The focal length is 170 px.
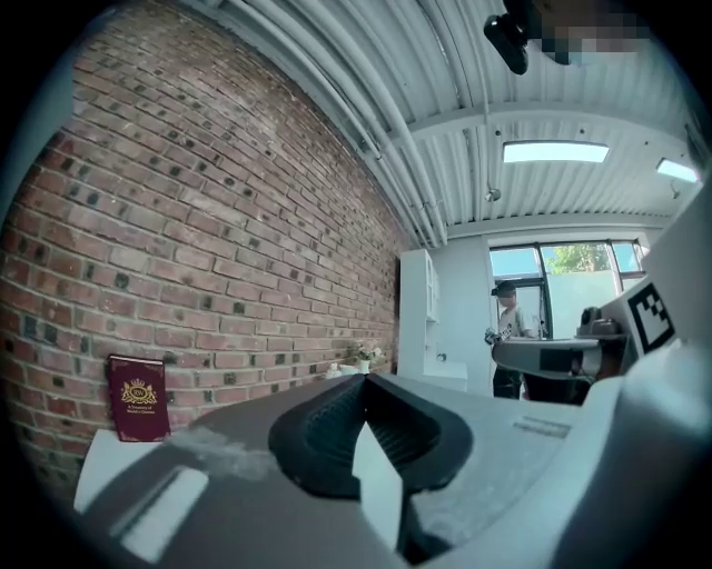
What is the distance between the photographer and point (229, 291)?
0.456 meters

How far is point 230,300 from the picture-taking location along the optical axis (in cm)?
45.8

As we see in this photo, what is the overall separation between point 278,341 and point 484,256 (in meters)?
2.873

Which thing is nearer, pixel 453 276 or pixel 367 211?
pixel 367 211

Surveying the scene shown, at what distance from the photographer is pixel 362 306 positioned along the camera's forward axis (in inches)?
43.43

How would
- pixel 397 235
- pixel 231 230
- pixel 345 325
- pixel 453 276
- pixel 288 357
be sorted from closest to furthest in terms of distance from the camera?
pixel 231 230
pixel 288 357
pixel 345 325
pixel 397 235
pixel 453 276

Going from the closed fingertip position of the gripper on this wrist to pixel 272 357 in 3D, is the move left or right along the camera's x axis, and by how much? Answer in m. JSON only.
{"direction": "left", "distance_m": 0.340}

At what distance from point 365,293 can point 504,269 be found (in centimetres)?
249.1

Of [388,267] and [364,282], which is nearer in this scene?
[364,282]

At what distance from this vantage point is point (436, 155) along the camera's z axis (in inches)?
55.77

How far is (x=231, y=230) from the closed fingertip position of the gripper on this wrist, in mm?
616

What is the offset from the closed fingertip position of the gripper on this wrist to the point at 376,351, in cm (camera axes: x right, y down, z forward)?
(7.9, 29.4, 75.9)

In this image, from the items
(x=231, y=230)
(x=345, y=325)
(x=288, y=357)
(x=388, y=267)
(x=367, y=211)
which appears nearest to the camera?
(x=231, y=230)

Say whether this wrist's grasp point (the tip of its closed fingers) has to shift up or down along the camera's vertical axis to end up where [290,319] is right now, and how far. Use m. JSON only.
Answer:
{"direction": "down", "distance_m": 0.077}

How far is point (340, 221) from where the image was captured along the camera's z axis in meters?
0.971

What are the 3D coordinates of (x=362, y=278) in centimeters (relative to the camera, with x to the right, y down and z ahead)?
(1.1, -6.4, 112.8)

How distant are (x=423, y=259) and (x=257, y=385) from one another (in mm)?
1527

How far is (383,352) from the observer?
131.3 centimetres

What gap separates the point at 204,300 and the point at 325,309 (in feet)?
1.713

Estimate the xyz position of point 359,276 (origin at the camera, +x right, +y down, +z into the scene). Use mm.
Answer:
(-4, -78, 1107)

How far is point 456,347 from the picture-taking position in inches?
82.99

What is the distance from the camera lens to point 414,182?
1519 mm

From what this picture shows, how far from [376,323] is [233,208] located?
3.642ft

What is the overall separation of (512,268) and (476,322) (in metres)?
1.109

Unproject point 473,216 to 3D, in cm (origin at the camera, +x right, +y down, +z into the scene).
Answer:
(182.3, -116.3, 228.4)

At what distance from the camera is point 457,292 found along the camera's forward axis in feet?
7.585

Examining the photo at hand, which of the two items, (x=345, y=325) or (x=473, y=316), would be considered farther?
(x=473, y=316)
